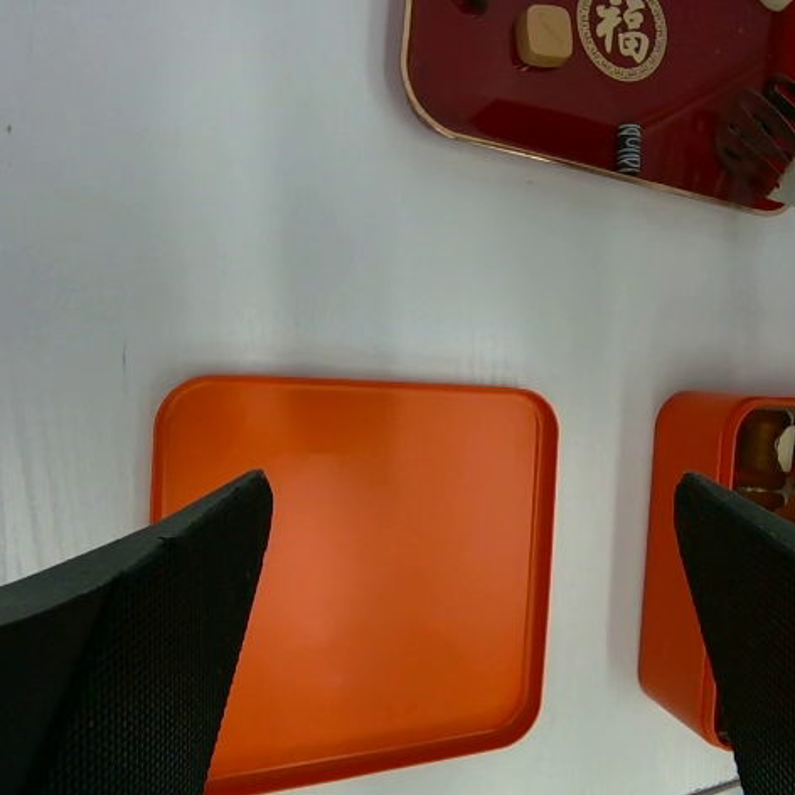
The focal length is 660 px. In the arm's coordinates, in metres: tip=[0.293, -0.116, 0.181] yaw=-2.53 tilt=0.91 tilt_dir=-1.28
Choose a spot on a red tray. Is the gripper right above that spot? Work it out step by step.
Red tray: at (469, 83)
Going straight down, the gripper lands at: (337, 437)
Error right in the image ≈ 0.062 m
Error up in the image ≈ 0.168 m
Image right, in the arm's axes = (cos(yaw), sin(yaw)) = (cos(-2.53), sin(-2.53)) = (-0.819, -0.574)
Image up, in the arm's axes = (-sin(yaw), cos(yaw)) = (0.574, -0.819)
Move = error right · image right + error up · image up = 0.062 · (-0.819, -0.574) + 0.168 · (0.574, -0.819) = (0.046, -0.173) m
New position = tip + move = (0.293, -0.116) + (0.046, -0.173) = (0.339, -0.289) m
Distance to move = √(0.046² + (-0.173)²) = 0.179 m
Lined up (within 0.02 m)? 0.179 ≥ 0.02, so no
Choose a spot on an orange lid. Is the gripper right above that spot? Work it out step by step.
Orange lid: at (393, 652)
Going straight down, the gripper lands at: (337, 437)
Error right in the image ≈ 0.027 m
Error up in the image ≈ -0.106 m
Image right, in the arm's axes = (cos(yaw), sin(yaw)) = (cos(-2.53), sin(-2.53)) = (-0.819, -0.574)
Image up, in the arm's axes = (-sin(yaw), cos(yaw)) = (0.574, -0.819)
Move = error right · image right + error up · image up = 0.027 · (-0.819, -0.574) + (-0.106) · (0.574, -0.819) = (-0.083, 0.071) m
New position = tip + move = (0.293, -0.116) + (-0.083, 0.071) = (0.210, -0.045) m
Distance to move = √((-0.083)² + 0.071²) = 0.109 m
Lined up (within 0.02 m)? 0.109 ≥ 0.02, so no
